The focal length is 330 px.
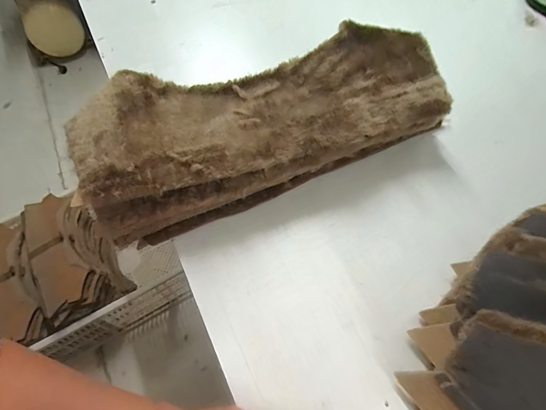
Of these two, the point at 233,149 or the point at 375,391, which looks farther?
the point at 233,149

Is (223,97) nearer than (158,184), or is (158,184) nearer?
(158,184)

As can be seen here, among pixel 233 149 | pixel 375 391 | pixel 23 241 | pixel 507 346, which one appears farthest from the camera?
pixel 23 241

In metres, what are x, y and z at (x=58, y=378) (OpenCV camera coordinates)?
(-0.169, 0.136, 0.256)

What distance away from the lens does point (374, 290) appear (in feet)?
0.92

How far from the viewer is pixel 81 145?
0.891ft

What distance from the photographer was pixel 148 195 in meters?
0.27

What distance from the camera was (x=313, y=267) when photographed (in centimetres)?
28.8

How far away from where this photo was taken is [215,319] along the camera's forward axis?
0.27 m

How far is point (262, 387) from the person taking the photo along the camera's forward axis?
240mm

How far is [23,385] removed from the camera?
0.25 m

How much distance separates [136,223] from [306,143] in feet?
0.53

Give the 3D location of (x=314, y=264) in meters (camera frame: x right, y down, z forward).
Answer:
(0.037, 0.052, 0.290)

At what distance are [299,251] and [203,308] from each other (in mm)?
96

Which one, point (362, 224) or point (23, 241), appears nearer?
point (362, 224)

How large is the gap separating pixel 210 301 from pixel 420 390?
167 millimetres

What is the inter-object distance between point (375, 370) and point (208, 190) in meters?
0.20

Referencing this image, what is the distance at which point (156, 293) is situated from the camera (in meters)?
0.87

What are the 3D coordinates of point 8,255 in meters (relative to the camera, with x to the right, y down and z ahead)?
(-0.705, 0.135, 0.868)

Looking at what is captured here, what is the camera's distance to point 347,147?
0.29m

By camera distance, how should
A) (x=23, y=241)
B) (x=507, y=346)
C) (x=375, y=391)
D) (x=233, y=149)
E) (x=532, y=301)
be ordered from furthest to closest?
(x=23, y=241)
(x=233, y=149)
(x=375, y=391)
(x=532, y=301)
(x=507, y=346)

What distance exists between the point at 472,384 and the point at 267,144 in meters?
0.22

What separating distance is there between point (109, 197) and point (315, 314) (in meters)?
0.19
